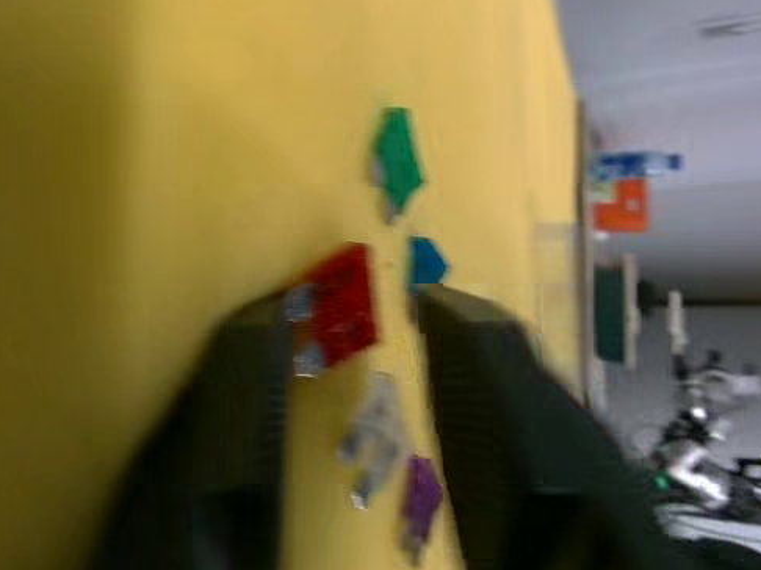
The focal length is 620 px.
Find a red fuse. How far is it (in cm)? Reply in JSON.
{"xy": [332, 301], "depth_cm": 9.6}
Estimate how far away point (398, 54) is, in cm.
14.2
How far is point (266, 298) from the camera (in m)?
0.089
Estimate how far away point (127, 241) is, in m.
0.066
